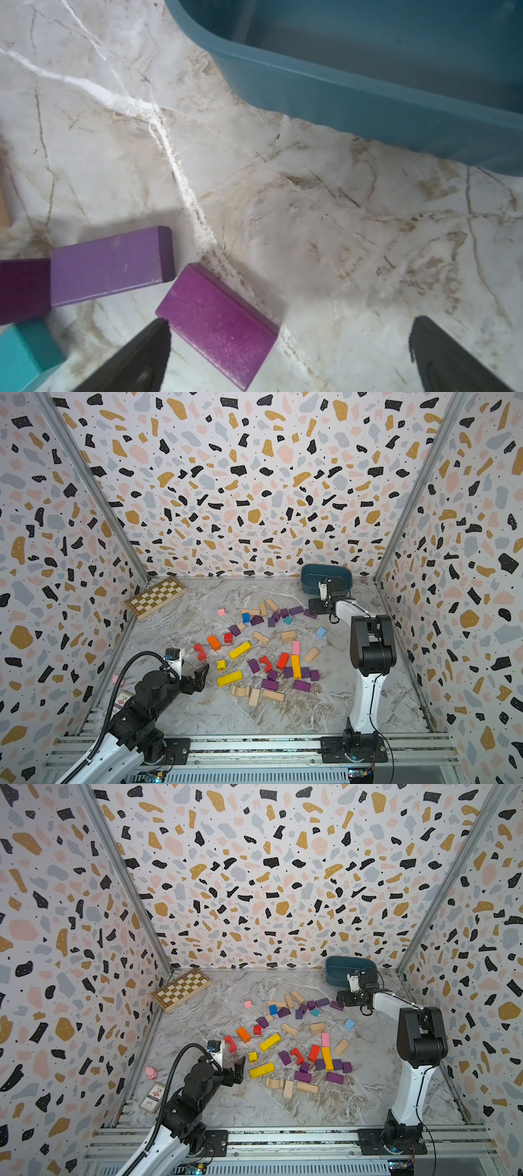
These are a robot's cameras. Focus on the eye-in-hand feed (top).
Need to know: does aligning with the teal cube at pixel (13, 364) require a leftward move of the jaws?
yes
Current distance from fingertips to the magenta-toned purple brick at pixel (217, 324) in inches? A rough figure will do. Digits only.
2
Which vertical adjustment, up or down in the camera picture, aims the jaws straight at the teal cube at pixel (13, 364)?
down
